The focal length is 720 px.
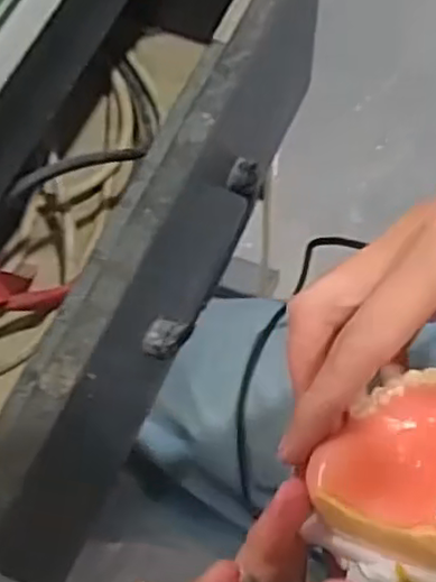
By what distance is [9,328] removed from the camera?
15.98 inches

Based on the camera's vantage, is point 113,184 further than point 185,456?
No

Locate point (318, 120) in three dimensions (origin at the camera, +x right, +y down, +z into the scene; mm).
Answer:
(167, -271, 1246)

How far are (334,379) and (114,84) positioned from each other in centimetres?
31.1

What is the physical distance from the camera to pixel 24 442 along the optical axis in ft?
0.949

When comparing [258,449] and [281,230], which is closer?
[258,449]

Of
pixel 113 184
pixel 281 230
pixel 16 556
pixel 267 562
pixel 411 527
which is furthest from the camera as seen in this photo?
pixel 281 230

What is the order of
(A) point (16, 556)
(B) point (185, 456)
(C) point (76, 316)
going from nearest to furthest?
(C) point (76, 316)
(A) point (16, 556)
(B) point (185, 456)

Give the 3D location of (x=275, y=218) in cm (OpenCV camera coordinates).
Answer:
(9.9, -11.9, 127.5)

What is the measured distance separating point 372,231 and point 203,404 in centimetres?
91.1

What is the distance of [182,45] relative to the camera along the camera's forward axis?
1.667 feet

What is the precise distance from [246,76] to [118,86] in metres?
0.124

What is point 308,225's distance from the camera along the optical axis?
1.293 metres

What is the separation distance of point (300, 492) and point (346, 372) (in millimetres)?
44

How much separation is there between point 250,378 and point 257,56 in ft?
0.638

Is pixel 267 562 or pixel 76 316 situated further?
pixel 76 316

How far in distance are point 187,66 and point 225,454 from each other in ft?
0.850

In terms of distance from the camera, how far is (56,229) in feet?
1.440

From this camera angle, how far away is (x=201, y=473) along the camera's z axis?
1.620ft

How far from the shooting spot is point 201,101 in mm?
368

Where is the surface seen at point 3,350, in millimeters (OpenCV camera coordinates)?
(-116, 33, 395)

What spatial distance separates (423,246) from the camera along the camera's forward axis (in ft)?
0.726

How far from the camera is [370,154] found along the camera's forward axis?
1291mm
